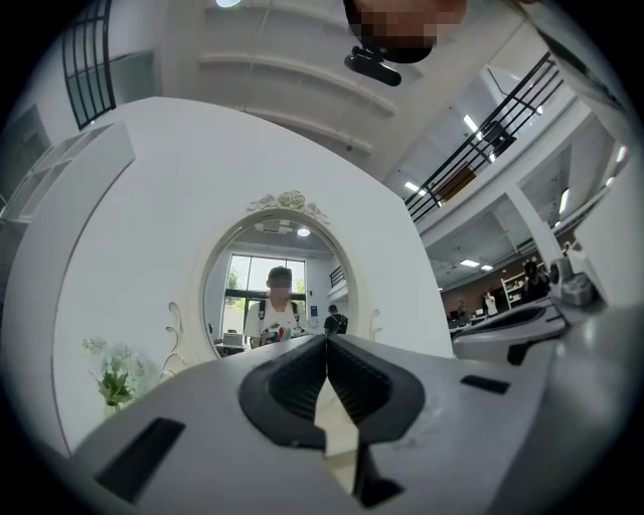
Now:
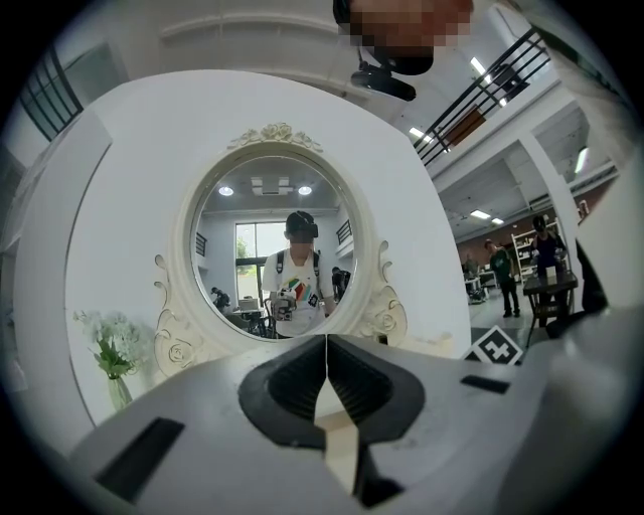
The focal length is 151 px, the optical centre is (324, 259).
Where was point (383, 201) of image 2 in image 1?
[376, 269]
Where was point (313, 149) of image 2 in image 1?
[321, 221]
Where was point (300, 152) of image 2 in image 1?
[309, 221]
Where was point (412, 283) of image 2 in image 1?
[396, 343]
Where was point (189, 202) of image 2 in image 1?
[207, 256]
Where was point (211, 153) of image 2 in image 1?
[231, 210]
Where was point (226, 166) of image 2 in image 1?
[243, 225]
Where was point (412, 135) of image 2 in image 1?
[407, 190]
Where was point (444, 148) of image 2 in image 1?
[436, 203]
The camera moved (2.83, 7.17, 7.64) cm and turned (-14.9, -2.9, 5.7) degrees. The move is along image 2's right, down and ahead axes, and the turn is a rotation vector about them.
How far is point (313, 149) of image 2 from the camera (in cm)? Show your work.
Same point in image 1: (321, 221)
Lens distortion: too large to triangulate
Depth: about 43.0 cm
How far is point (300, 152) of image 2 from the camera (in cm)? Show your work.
Same point in image 1: (309, 221)
Lens distortion: too large to triangulate
Depth: about 43.9 cm
